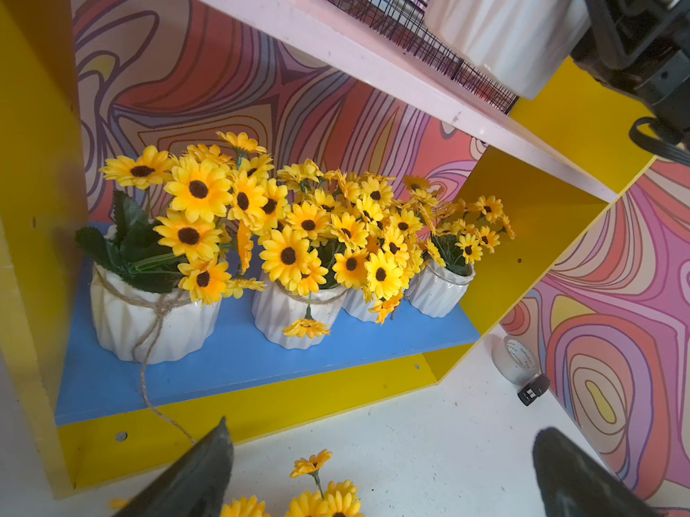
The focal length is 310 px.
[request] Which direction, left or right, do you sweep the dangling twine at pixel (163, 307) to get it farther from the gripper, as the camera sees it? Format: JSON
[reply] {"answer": "left"}
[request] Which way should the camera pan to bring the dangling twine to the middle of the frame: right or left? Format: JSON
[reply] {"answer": "left"}
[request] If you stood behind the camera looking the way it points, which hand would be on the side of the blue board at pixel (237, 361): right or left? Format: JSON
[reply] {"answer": "left"}
